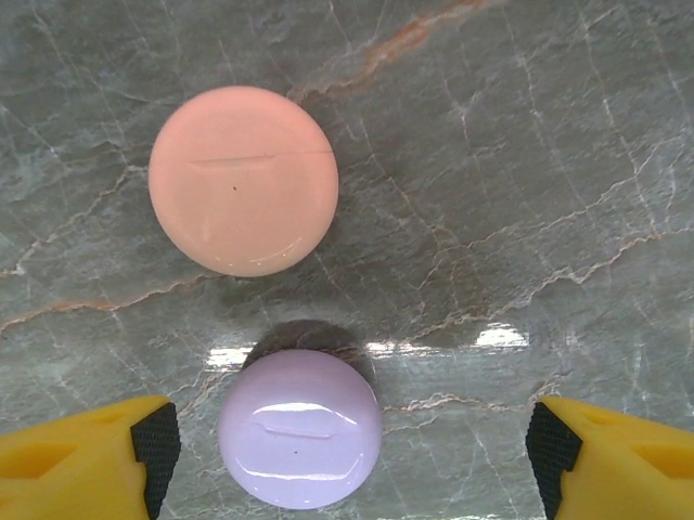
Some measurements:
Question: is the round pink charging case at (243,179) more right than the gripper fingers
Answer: No.

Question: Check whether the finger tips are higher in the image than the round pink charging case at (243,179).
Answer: No.

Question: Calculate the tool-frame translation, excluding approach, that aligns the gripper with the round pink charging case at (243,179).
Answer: 2.7 cm to the left; 4.4 cm up.

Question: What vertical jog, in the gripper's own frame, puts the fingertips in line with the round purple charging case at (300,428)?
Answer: 2.5 cm down.

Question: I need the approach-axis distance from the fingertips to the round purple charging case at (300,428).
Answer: Around 1.9 cm.

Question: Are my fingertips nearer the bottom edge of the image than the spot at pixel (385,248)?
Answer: Yes.

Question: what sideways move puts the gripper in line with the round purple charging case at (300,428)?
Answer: 1.5 cm to the left.

